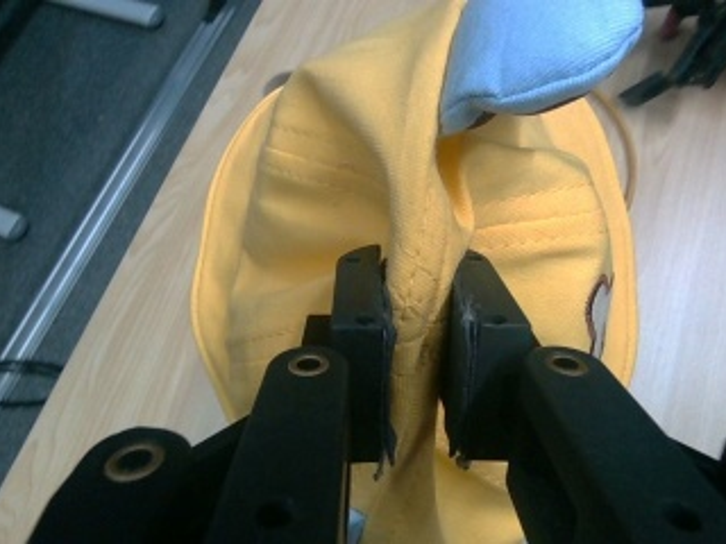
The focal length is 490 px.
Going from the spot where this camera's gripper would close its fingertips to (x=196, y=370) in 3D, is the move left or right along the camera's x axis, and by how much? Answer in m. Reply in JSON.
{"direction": "left", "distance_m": 0.167}

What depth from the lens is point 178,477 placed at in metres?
0.056

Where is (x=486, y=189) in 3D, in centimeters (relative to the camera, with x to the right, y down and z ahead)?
(3.0, -2.0, 12.0)

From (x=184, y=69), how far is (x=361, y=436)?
5.091ft

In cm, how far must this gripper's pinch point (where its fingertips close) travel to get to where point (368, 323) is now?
3.2

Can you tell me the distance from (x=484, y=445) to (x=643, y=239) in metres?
0.423

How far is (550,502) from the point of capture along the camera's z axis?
0.067 metres

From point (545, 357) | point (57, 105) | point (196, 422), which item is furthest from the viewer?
point (57, 105)

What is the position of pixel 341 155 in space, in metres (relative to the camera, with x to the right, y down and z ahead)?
(-0.005, -0.030, 0.124)

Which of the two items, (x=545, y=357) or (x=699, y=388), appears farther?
(x=699, y=388)

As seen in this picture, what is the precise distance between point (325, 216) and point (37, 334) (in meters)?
1.340

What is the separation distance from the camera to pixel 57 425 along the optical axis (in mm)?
467

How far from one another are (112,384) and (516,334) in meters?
0.484

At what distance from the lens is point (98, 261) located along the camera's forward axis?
1243 millimetres

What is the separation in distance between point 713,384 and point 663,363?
0.123ft

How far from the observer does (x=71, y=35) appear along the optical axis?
5.072 feet

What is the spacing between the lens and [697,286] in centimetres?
41.4

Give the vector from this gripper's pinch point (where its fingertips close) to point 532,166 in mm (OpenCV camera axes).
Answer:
(31, -32, 8)

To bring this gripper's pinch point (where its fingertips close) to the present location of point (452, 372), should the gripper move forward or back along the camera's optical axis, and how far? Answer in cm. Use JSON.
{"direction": "back", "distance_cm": 2.4}

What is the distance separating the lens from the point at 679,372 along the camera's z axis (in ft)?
1.289

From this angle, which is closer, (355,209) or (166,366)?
(355,209)

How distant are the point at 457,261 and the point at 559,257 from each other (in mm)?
41

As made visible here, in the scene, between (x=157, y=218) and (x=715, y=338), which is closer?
(x=715, y=338)

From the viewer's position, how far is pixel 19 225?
1294 millimetres

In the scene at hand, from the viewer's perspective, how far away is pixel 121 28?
1517mm

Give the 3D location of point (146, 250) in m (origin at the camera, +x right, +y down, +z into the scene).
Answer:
(-0.229, -0.023, 0.517)

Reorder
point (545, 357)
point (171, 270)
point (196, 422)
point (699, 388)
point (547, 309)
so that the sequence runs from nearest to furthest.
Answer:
1. point (545, 357)
2. point (547, 309)
3. point (699, 388)
4. point (196, 422)
5. point (171, 270)
